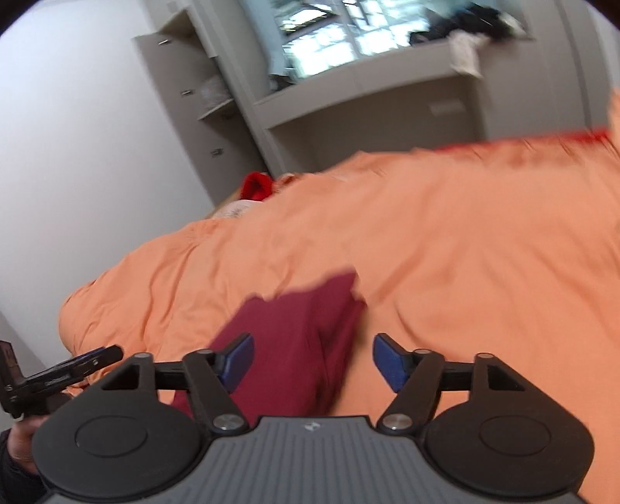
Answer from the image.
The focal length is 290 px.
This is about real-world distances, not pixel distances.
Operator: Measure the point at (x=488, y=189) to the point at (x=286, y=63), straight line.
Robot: 75.7 inches
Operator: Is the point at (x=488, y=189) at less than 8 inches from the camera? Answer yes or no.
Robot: no
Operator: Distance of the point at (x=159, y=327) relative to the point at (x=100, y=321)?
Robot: 7.0 inches
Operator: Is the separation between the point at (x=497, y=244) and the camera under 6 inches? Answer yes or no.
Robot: no
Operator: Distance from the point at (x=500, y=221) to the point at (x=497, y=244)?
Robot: 2.5 inches
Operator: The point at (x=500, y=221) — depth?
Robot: 14.6 inches
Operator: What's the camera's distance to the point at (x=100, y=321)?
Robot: 21.4 inches
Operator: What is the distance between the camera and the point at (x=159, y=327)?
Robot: 21.9 inches
